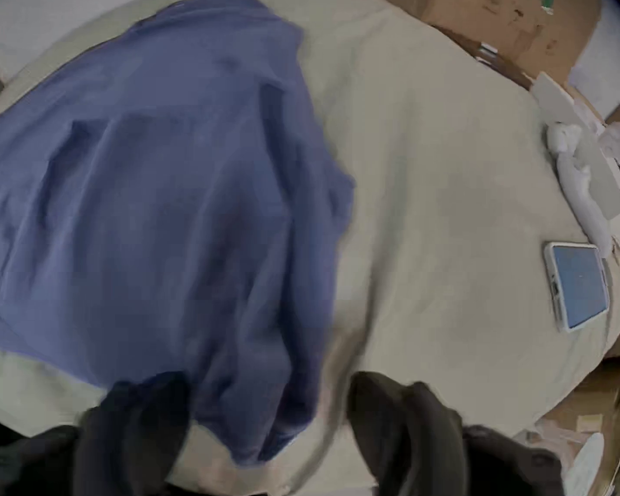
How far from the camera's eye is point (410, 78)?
0.167 metres

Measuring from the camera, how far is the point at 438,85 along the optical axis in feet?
0.564

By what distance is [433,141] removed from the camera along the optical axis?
0.469 feet

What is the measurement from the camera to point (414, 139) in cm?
14.1

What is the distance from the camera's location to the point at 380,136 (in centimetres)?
13.9

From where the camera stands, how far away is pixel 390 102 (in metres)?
0.149

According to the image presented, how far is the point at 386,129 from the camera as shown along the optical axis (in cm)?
14.0

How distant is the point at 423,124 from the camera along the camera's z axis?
0.481 feet

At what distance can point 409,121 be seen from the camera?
145 millimetres
